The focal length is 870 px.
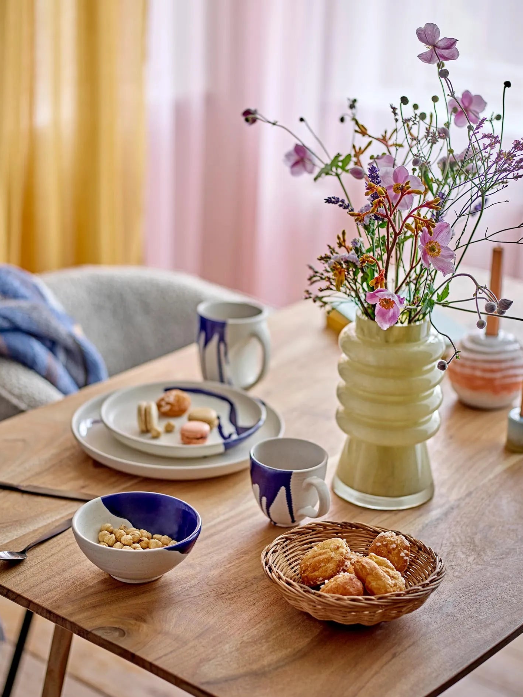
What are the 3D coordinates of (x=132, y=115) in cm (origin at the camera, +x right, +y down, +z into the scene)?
(-40, -72, 270)

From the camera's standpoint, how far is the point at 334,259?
2.93 feet

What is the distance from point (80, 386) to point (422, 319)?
0.97 meters

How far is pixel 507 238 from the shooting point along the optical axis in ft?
7.70

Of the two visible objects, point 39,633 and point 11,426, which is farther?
point 39,633

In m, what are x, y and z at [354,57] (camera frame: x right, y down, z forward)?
(0.27, -0.85, 2.55)

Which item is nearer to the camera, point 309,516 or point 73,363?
point 309,516

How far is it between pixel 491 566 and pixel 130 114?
2.15 metres

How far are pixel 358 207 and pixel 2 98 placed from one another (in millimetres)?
1068

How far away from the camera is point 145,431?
1129mm

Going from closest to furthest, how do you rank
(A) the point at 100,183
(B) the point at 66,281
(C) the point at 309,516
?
(C) the point at 309,516
(B) the point at 66,281
(A) the point at 100,183

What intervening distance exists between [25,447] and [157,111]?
1.97m

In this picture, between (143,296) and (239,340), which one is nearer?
(239,340)

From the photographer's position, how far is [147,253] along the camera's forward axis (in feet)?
9.83

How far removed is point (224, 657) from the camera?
2.41ft

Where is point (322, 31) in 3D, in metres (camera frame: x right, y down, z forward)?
(0.18, -0.94, 2.59)

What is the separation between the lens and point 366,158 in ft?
7.66

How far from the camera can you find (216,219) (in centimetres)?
305

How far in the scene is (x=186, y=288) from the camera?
214 centimetres

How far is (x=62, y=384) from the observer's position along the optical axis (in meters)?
1.61

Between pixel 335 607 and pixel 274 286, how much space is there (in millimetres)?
2236

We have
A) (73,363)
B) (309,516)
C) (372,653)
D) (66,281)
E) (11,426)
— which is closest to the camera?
(372,653)

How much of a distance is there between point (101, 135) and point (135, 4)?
402mm
